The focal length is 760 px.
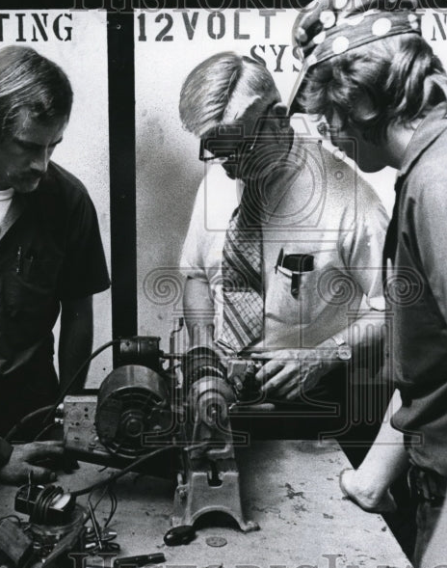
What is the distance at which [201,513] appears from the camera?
1804mm

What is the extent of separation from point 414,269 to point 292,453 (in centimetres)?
63

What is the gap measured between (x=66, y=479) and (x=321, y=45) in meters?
1.27

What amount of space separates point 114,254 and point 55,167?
0.26m

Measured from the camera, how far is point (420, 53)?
1813 mm

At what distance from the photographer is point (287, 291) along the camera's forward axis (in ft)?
6.29

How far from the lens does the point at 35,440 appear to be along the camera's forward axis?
1.97m

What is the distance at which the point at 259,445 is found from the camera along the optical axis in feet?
6.93

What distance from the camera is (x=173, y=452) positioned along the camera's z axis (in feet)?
6.25

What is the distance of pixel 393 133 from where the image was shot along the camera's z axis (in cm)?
183

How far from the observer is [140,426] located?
183 cm

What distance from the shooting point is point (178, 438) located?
187cm

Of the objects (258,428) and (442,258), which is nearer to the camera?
(442,258)

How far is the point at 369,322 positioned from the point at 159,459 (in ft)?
2.07

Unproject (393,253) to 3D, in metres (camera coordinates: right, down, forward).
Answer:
(0.41, -0.07, 1.84)

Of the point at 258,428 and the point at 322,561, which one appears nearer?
the point at 322,561

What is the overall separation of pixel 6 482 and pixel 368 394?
37.6 inches

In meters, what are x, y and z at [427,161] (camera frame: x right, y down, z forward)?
(0.47, -0.28, 1.78)

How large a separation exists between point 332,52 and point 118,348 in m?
0.90

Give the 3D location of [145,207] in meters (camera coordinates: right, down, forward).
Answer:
(-0.19, -0.19, 1.89)
